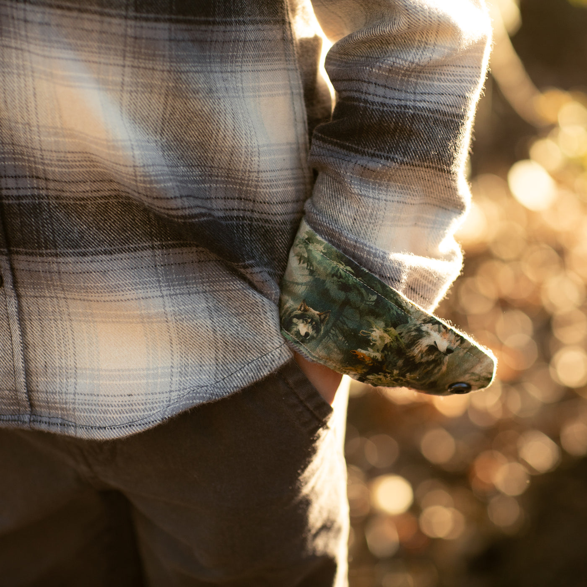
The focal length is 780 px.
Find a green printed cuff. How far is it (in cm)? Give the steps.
Position in the image: (371, 326)
Edge pixels: (283, 277), (481, 388)
Size in pixels = sqrt((481 - 283)^2 + (388 - 277)^2) = 227 px
Actual size: about 10.6 cm
Distance = focal length * actual size / size in pixels = 780 * 10.6 / 227 = 36.4 cm
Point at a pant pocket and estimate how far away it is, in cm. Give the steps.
Position in the image: (304, 398)
Edge pixels: (284, 365), (321, 427)
Size in pixels = sqrt((321 - 284)^2 + (427 - 365)^2) = 72 px
Actual size: about 3.5 cm
Distance = focal length * actual size / size in pixels = 780 * 3.5 / 72 = 37.9 cm
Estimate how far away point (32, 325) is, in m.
0.365
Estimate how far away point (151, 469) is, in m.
0.386
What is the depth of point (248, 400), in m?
0.370
